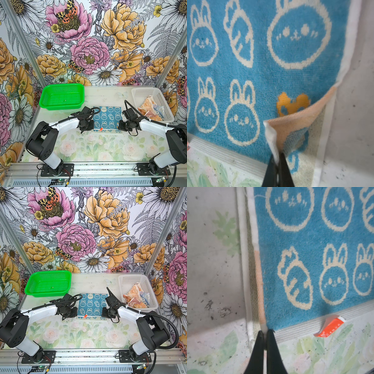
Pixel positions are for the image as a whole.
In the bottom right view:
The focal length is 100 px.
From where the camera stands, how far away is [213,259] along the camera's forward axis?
84 millimetres

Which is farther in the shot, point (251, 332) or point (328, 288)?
point (328, 288)

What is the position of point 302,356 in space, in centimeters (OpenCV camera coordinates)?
(3.2, 10.7, 17.0)

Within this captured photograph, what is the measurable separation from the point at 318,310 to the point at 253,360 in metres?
0.115

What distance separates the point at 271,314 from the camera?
122 millimetres

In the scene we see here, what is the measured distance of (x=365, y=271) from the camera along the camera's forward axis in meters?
0.180

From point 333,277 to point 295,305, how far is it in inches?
2.45

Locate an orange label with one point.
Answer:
(330, 326)

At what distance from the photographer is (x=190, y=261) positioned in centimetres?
7.6

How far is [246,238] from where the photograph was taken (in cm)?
9.1

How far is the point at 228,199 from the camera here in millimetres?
78

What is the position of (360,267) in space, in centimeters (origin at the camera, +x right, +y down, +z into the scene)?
(11.4, -1.8, 17.1)

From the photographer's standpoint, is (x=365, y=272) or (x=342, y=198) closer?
(x=342, y=198)

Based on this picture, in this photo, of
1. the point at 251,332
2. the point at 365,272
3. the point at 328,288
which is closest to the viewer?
the point at 251,332

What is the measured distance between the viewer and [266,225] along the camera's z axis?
95mm

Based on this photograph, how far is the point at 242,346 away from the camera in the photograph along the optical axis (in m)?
0.117

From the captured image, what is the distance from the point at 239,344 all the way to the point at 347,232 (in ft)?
0.593

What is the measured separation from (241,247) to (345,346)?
0.808 feet
